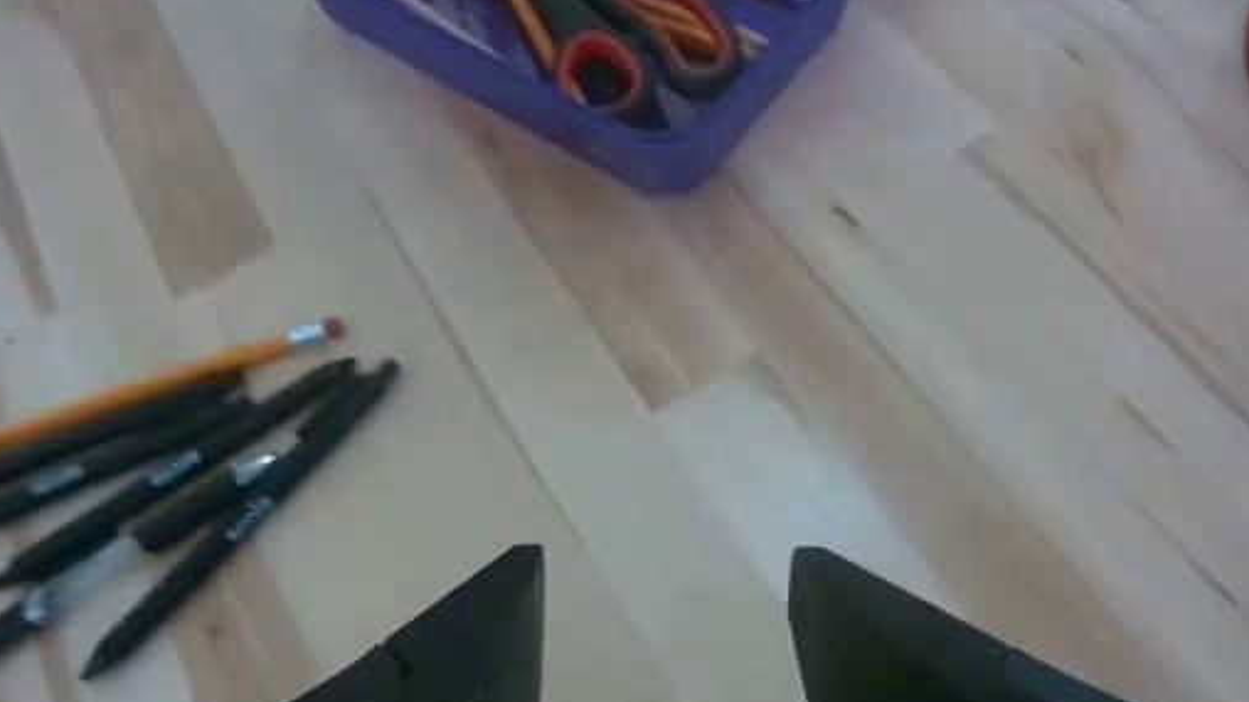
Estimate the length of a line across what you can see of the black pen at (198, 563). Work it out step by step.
Physical size ≈ 14.7 cm
Endpoints: (89, 679), (393, 359)
Size in pixels = √((393 − 89)² + (679 − 359)²) = 441 px
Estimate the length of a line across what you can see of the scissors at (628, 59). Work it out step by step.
Physical size ≈ 8.0 cm
Endpoints: (540, 59), (742, 59)
Size in pixels = 742 − 540 = 202 px
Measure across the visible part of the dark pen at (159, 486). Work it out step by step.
Physical size ≈ 14.4 cm
Endpoints: (0, 587), (353, 366)
Size in pixels = √((353 − 0)² + (587 − 366)²) = 416 px
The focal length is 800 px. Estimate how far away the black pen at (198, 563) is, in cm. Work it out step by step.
Distance = focal length × physical size / size in pixels = 800 × 14.7 / 441 = 26.7 cm
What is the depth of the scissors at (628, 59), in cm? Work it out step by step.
Distance = focal length × physical size / size in pixels = 800 × 8.0 / 202 = 31.7 cm
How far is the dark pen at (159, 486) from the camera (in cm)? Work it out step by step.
Distance = focal length × physical size / size in pixels = 800 × 14.4 / 416 = 27.7 cm
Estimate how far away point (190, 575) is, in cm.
27.1
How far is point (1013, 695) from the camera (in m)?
0.065
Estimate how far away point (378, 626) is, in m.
0.260
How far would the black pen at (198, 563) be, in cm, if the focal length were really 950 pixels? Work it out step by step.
Distance = focal length × physical size / size in pixels = 950 × 14.7 / 441 = 31.7 cm
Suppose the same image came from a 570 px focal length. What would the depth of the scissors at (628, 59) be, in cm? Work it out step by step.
Distance = focal length × physical size / size in pixels = 570 × 8.0 / 202 = 22.6 cm
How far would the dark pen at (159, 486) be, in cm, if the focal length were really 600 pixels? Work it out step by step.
Distance = focal length × physical size / size in pixels = 600 × 14.4 / 416 = 20.8 cm
